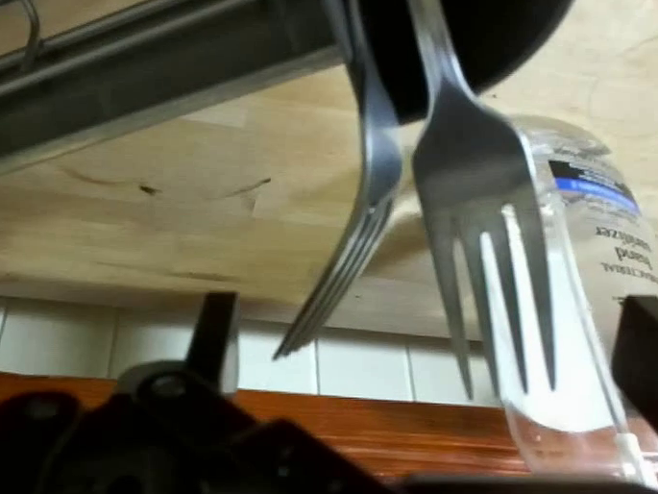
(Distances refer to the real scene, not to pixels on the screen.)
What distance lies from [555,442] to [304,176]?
192mm

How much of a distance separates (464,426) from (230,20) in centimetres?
24.3

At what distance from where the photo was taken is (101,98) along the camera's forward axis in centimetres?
22.0

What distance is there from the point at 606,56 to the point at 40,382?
31.4cm

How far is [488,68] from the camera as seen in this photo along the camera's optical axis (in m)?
0.158

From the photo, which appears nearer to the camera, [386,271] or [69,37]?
[69,37]

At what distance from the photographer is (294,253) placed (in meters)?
0.463

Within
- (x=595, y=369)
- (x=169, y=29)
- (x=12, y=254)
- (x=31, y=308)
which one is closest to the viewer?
(x=169, y=29)

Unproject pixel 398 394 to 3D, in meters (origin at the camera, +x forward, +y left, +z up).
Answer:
(0.585, -0.056, -0.121)

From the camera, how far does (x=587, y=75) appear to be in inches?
14.23

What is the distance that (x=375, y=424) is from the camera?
0.357m

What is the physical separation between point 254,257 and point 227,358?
33.7 centimetres

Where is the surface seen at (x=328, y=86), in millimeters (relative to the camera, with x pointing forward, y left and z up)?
(353, 1, 81)

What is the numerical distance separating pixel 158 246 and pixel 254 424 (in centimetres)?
36.5

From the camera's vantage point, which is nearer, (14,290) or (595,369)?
(595,369)

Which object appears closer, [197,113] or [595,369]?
[595,369]

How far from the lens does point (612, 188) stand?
35.6cm

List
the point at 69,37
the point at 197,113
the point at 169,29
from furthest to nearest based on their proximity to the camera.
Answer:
the point at 197,113 → the point at 69,37 → the point at 169,29

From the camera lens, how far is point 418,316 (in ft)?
1.764

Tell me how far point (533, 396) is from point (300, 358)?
27.5 centimetres

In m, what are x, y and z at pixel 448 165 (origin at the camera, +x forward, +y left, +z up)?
(0.159, -0.026, 0.018)

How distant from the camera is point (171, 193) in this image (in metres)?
0.409

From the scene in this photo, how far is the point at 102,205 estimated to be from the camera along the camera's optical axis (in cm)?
41.3
